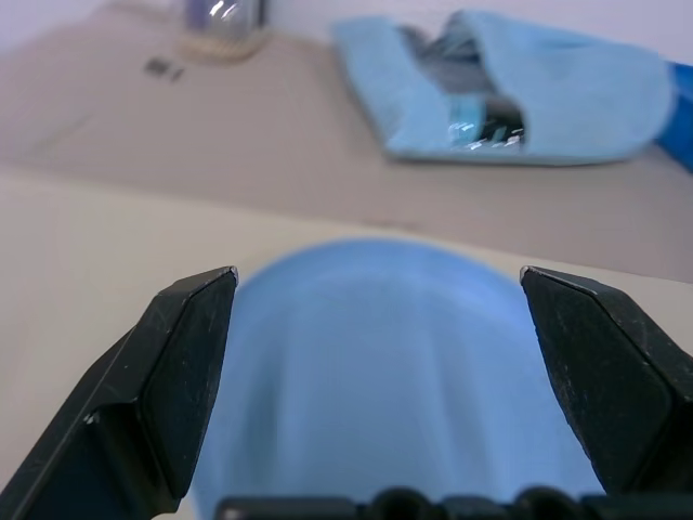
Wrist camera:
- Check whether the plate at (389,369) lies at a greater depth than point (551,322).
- Yes
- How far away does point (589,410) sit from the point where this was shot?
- 0.078 m
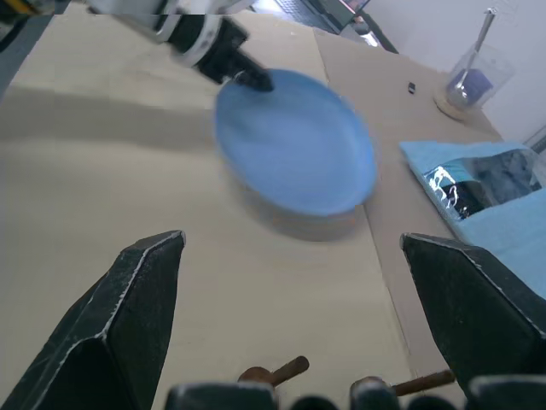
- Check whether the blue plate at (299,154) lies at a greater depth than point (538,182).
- No
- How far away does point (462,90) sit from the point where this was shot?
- 0.615 m
